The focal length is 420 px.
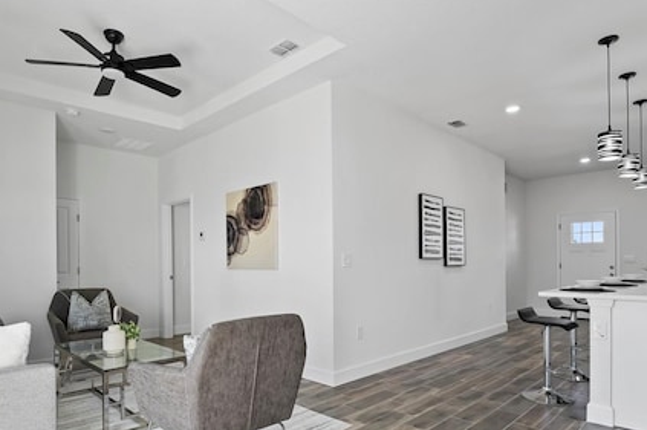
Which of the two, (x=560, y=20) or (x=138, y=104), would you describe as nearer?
(x=560, y=20)

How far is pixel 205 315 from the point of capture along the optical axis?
5367 millimetres

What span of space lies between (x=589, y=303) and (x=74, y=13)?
435cm

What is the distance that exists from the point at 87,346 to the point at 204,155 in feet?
9.71

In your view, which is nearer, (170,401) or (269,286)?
(170,401)

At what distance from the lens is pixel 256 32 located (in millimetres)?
3484

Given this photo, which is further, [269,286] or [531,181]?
[531,181]

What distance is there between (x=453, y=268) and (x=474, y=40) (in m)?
3.05

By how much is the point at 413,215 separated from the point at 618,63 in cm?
228

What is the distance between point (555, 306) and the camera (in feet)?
13.3

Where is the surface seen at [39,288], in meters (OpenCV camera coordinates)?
(-3.12, 0.81, 4.40)

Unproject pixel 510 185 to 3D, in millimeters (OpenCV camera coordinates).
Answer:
(3714, -534, 8661)

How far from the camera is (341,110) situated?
414 centimetres

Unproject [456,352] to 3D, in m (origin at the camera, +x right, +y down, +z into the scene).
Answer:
(1.64, 1.72, 5.12)

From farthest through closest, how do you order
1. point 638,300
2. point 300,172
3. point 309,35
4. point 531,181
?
point 531,181
point 300,172
point 309,35
point 638,300

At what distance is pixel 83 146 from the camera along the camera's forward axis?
5918 millimetres

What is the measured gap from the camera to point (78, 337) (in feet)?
13.1

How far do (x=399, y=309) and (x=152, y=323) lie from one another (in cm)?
389

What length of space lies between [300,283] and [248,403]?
2141 mm

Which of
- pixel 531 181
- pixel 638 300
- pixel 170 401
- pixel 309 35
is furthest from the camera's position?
pixel 531 181

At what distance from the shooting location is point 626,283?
425cm

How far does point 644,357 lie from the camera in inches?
112

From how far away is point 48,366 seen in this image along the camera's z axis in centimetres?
214
